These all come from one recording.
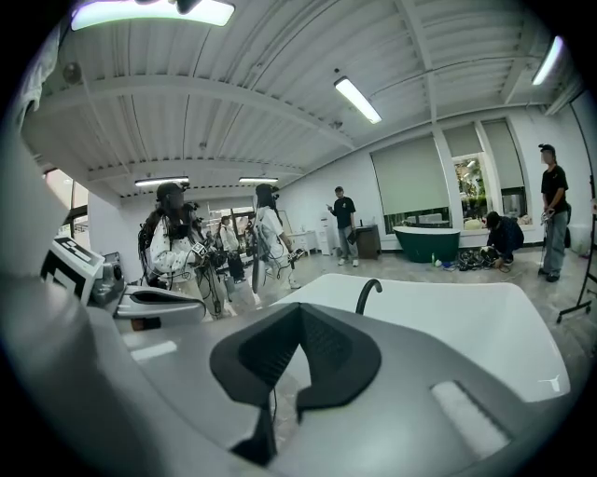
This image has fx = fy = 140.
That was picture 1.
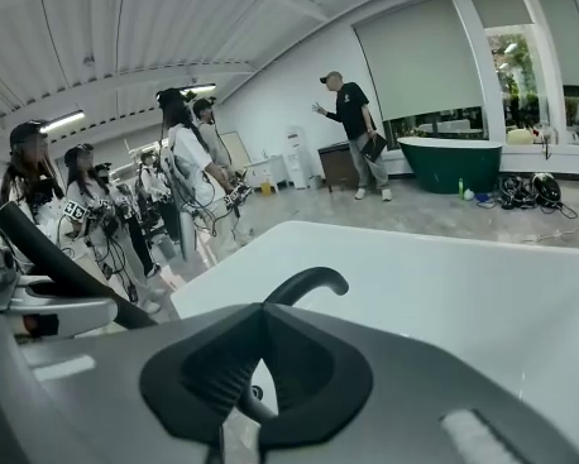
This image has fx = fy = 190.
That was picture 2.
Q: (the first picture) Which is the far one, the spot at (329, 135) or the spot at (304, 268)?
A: Looks like the spot at (304, 268).
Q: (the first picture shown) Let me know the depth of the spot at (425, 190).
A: 235 cm from the camera.
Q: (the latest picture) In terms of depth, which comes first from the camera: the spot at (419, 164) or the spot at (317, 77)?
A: The spot at (419, 164), I think.
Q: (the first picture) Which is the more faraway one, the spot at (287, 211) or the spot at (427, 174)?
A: My answer is the spot at (287, 211).
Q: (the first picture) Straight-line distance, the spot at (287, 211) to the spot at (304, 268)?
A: Estimated: 267 cm.
